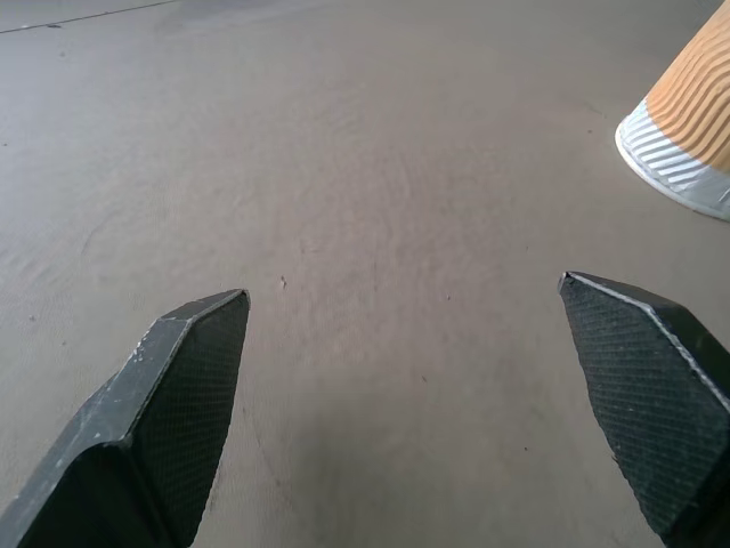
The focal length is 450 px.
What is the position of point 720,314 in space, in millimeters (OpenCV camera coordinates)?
(106, 12, 131)

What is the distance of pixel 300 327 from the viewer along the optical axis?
4.53 inches

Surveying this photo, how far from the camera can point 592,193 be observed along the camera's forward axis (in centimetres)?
16.4

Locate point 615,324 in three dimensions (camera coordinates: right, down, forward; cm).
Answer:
(4.6, 0.9, 8.1)

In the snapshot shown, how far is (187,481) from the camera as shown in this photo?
0.070 metres

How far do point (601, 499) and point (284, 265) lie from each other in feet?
0.309

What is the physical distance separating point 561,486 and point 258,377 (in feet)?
0.229

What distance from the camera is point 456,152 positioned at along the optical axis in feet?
0.559

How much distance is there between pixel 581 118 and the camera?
0.197 m

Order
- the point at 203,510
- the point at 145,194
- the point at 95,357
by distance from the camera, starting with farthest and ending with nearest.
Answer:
the point at 145,194 > the point at 95,357 > the point at 203,510

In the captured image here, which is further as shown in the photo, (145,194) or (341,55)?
(341,55)

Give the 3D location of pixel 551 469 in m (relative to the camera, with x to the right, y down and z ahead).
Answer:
(0.041, 0.042, 0.096)

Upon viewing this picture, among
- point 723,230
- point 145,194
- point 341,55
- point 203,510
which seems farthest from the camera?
point 341,55

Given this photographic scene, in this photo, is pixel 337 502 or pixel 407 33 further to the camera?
pixel 407 33

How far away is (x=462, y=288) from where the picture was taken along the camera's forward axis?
5.11 inches

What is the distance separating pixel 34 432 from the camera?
8.6 cm

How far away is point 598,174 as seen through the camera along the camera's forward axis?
0.564ft

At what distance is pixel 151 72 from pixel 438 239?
13.4 centimetres

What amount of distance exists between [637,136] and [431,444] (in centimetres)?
16.5

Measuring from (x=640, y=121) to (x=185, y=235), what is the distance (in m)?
0.189

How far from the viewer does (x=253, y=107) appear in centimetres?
17.1

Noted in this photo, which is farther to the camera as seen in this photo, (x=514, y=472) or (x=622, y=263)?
(x=622, y=263)
